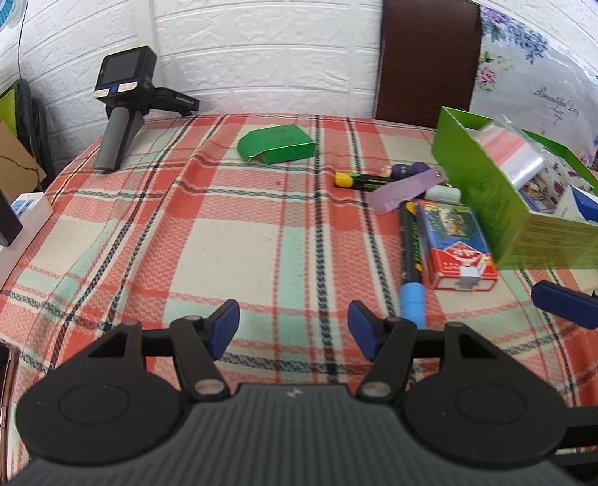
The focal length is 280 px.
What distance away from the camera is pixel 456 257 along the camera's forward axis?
199 millimetres

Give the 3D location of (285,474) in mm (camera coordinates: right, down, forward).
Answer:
(-2, 41, 37)

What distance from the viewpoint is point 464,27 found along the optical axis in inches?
11.46

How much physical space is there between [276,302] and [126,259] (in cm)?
13.7

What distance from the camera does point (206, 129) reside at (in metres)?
0.373

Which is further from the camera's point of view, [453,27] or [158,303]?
[453,27]

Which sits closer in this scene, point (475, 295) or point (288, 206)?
point (475, 295)

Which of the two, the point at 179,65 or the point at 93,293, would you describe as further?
the point at 179,65

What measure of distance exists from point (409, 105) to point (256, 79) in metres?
0.258

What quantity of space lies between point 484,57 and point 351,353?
48.8cm

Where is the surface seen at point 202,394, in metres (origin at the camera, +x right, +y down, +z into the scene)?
(-0.023, 0.036, 0.057)

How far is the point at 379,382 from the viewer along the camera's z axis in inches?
2.42

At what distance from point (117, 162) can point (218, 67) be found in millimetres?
226

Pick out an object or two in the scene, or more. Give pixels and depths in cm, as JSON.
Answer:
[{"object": "plaid tablecloth", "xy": [209, 238], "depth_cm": 22.5}]

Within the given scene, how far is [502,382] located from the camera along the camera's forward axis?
0.052 metres

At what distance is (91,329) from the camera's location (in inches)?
6.18

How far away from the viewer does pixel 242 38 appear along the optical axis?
352mm

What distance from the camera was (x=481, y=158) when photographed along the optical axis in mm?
221
